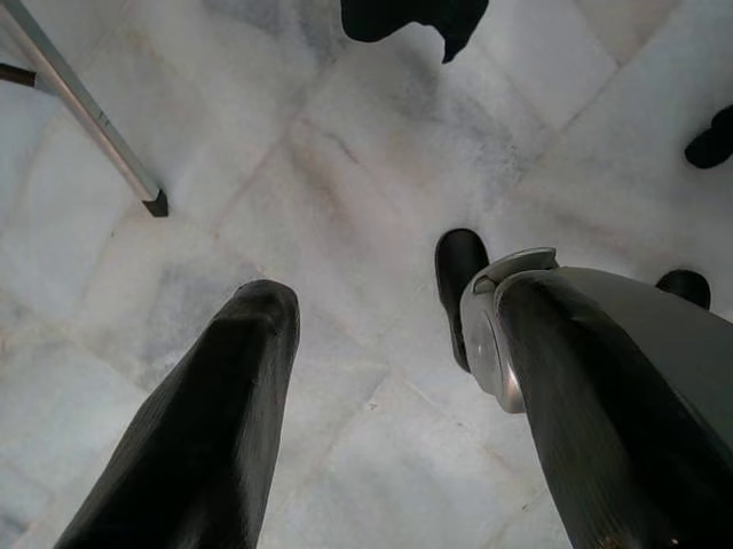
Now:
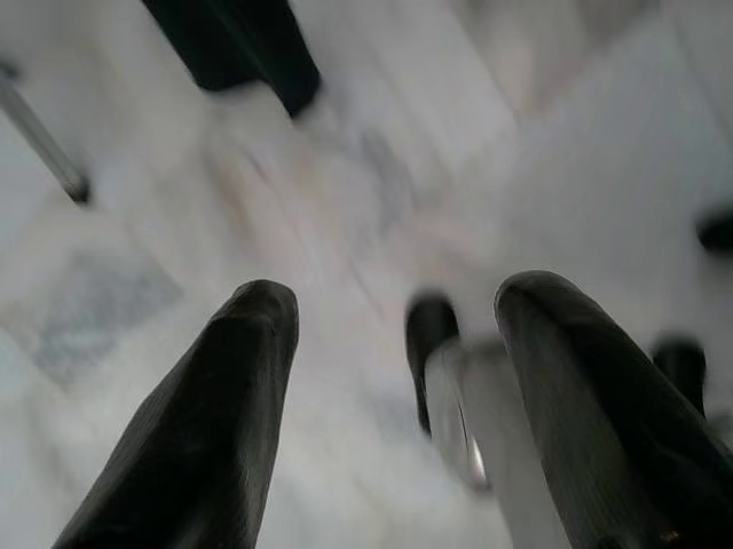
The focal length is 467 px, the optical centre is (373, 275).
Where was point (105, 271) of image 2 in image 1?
[199, 283]
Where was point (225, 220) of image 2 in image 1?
[320, 212]
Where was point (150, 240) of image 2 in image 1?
[242, 244]
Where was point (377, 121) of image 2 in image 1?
[470, 86]
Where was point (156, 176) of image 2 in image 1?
[237, 175]
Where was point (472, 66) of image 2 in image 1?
[565, 14]
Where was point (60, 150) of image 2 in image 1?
[138, 162]
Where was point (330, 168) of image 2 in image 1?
[426, 143]
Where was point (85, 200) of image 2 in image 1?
[165, 211]
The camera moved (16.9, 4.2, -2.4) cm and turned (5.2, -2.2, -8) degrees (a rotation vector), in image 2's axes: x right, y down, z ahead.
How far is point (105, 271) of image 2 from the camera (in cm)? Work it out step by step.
Match in image 1: (199, 283)
Lens distortion: small
Corrected for the turn = (199, 283) rotated by (-5.2, 2.2, 8) degrees = (216, 302)
Shift in x = 216 - 105 = 111 px
Pixels from centre = 216 - 373 = -157 px
Depth = (focal length × move right - pixels from centre × move ahead) / shift = (467 × 16.9 - (-157) × (-2.4)) / 111 = (7892.3 - 376.8) / 111 = 7515.5 / 111 = 67.7 cm
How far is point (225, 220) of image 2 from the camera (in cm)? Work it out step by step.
Match in image 1: (320, 212)
Lens distortion: small
Corrected for the turn = (320, 212) rotated by (-5.2, 2.2, 8) degrees = (345, 249)
Shift in x = 345 - 225 = 120 px
Pixels from centre = 345 - 373 = -28 px
Depth = (focal length × move right - pixels from centre × move ahead) / shift = (467 × 16.9 - (-28) × (-2.4)) / 120 = (7892.3 - 67.2) / 120 = 7825.1 / 120 = 65.2 cm
